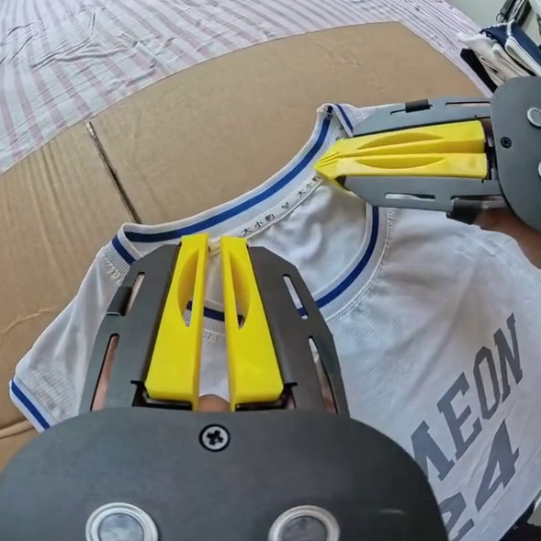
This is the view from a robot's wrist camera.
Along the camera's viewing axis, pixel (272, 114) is 28.3cm out.
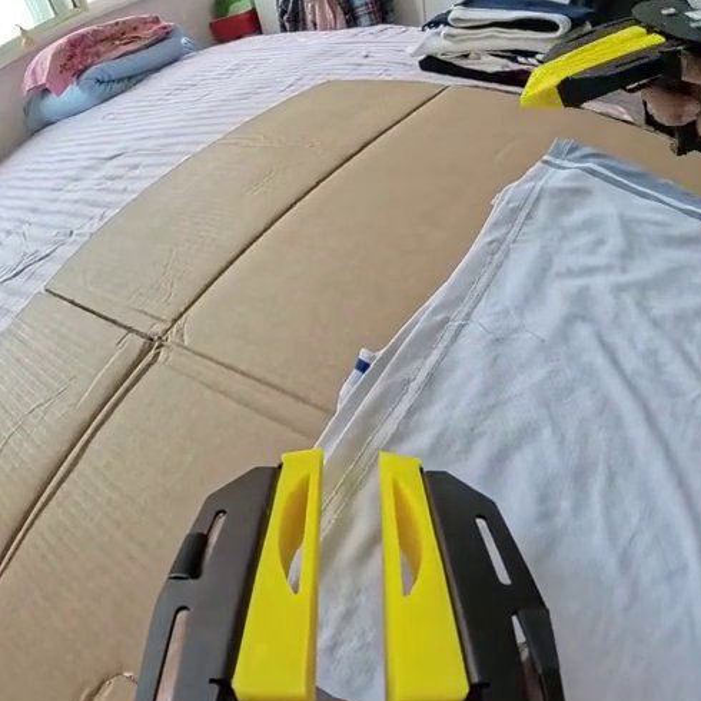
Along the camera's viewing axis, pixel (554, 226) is 40.5cm out.
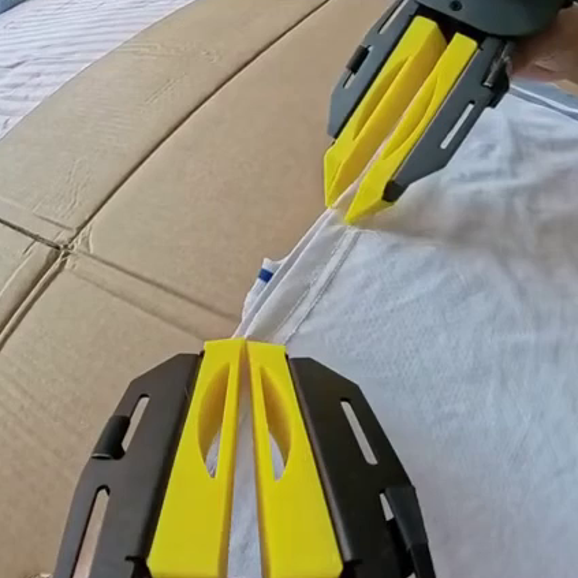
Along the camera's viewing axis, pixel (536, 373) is 25.3cm out.
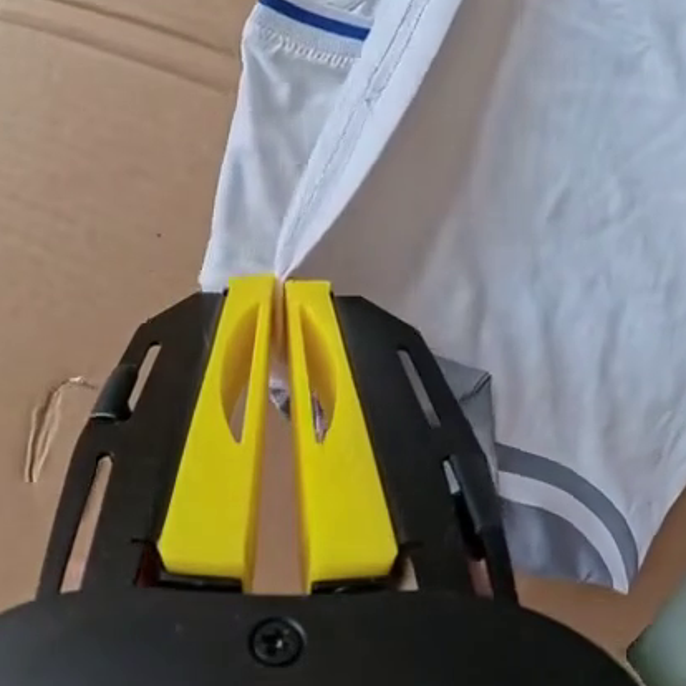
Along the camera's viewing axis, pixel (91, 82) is 23.4cm out.
